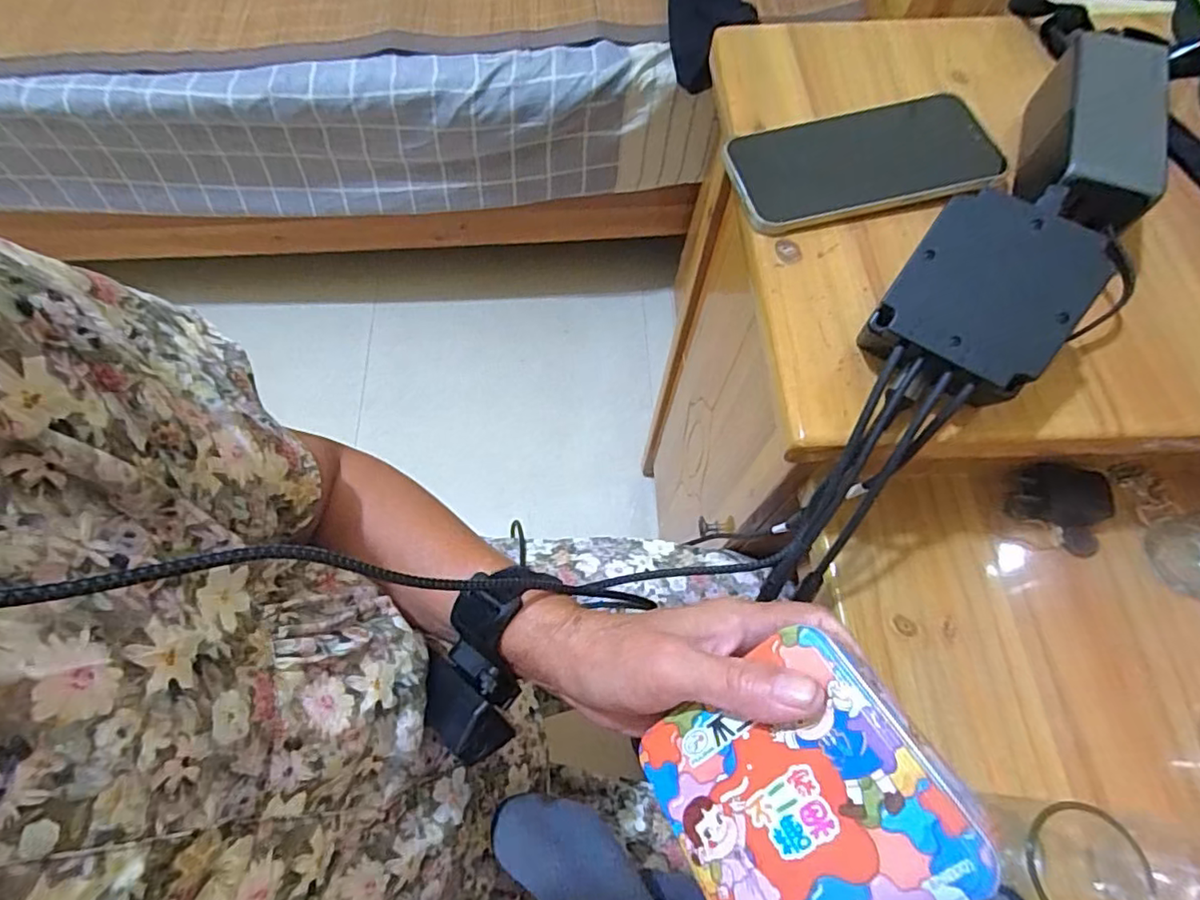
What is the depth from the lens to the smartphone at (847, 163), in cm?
37.7
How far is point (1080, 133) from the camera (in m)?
0.32
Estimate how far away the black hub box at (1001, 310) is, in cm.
29.4
